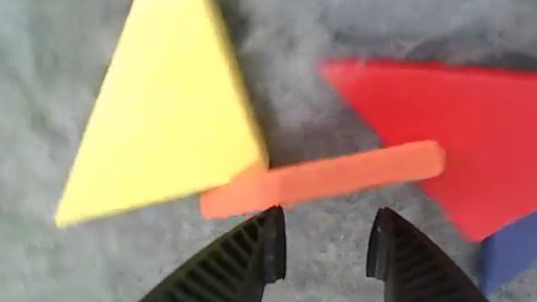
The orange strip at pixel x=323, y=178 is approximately 1 cm in width.
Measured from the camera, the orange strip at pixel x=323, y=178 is 13 cm away.
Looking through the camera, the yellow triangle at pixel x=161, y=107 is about 13 cm away.
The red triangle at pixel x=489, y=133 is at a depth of 13 cm.
